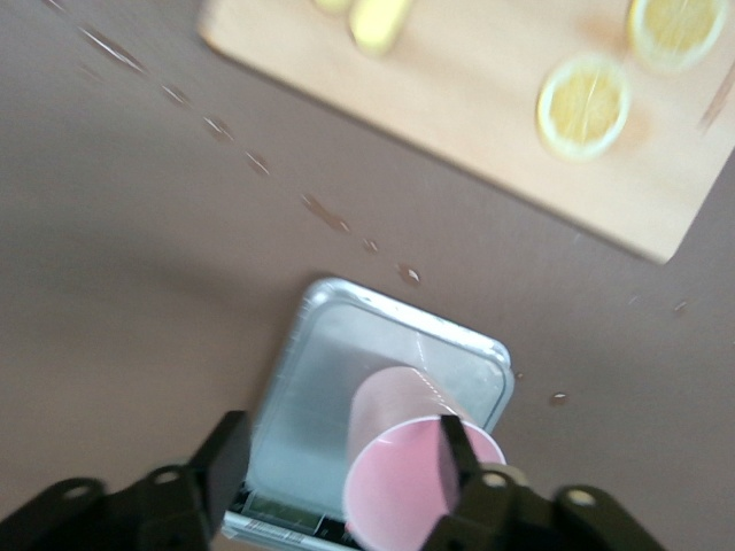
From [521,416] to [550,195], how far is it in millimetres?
166

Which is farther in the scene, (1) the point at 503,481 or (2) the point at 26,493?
(2) the point at 26,493

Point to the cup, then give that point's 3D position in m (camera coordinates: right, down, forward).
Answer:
(409, 482), at (0.020, 0.105, 0.229)

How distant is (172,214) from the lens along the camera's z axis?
0.282m

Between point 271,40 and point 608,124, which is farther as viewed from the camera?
point 608,124

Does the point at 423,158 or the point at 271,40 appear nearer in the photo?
the point at 271,40

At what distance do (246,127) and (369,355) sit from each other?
6.31 inches

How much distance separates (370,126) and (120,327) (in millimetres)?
210

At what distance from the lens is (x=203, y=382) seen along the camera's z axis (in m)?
0.307

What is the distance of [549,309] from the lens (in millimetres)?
321

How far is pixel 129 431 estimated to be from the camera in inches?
12.14

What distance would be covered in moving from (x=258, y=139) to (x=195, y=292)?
0.107 m

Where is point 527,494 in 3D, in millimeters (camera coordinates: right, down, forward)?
(40, 55, 113)

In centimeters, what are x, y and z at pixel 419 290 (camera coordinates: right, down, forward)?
(3.4, 0.7, 30.8)

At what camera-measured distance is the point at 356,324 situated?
10.76 inches

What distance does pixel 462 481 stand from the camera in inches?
4.65

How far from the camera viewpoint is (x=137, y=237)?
0.283 meters

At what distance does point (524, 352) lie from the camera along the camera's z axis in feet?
1.073
